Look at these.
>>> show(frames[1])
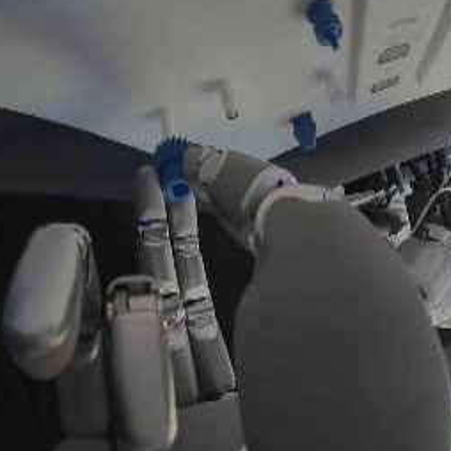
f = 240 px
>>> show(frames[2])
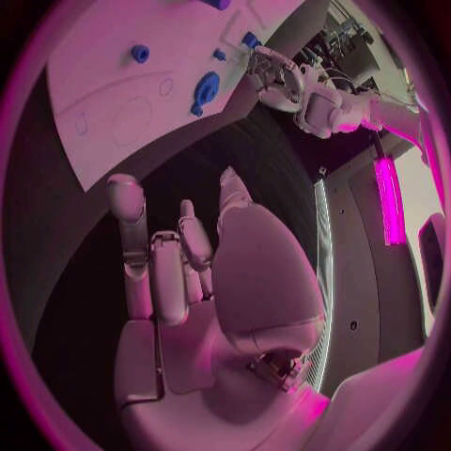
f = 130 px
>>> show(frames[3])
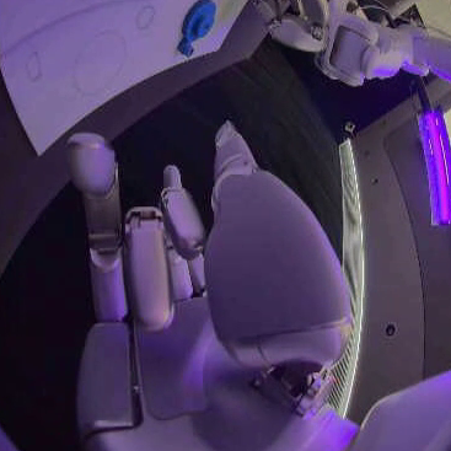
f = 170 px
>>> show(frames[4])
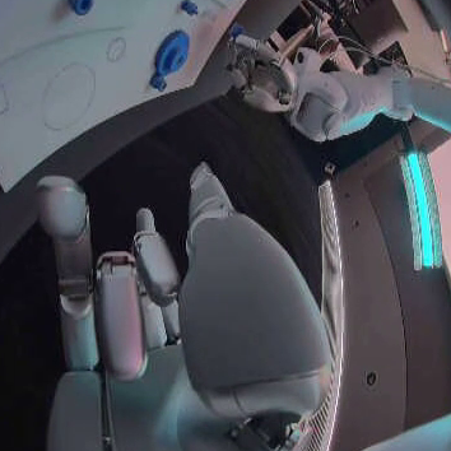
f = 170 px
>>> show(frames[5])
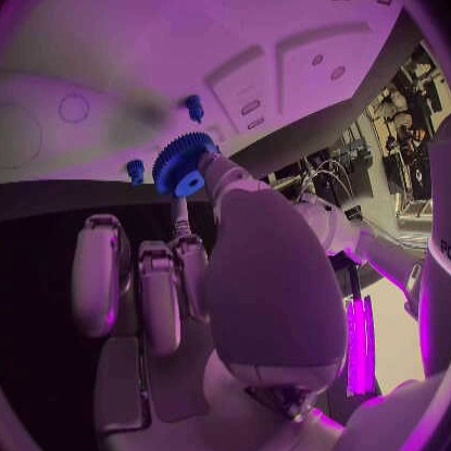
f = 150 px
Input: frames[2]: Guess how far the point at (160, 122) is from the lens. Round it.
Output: 17 cm or so.
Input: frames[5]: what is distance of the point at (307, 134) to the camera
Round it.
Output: Maybe 30 cm.
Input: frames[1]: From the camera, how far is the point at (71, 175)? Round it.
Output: Its depth is about 18 cm.
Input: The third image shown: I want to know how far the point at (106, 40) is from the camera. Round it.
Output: I'd estimate 9 cm.
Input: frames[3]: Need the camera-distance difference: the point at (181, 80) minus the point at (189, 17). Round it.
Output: Close to 15 cm.
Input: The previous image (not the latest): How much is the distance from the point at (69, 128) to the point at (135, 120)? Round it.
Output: Best guess: 16 cm.
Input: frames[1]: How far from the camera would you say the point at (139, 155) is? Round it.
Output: 20 cm or so.
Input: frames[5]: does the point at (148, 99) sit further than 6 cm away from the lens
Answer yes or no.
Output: yes
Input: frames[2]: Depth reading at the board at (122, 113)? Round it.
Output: The board at (122, 113) sits about 10 cm away.
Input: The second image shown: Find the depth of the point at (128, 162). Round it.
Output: Looks like 18 cm.
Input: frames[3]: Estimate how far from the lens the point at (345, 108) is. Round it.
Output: Depth: 203 cm.
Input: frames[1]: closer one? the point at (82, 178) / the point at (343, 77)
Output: The point at (343, 77) is nearer.
